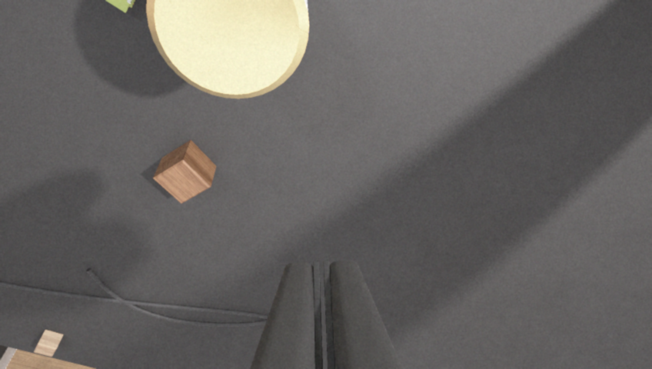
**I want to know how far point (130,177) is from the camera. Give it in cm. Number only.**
36.1

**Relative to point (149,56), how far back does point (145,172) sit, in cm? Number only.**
6.0

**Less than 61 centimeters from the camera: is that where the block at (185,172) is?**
Yes

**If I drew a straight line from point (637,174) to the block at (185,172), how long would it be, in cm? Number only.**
40.3

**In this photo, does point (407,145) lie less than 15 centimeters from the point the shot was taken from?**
No

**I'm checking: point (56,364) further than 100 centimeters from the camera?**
Yes

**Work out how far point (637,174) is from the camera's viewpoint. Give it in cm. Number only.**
39.1

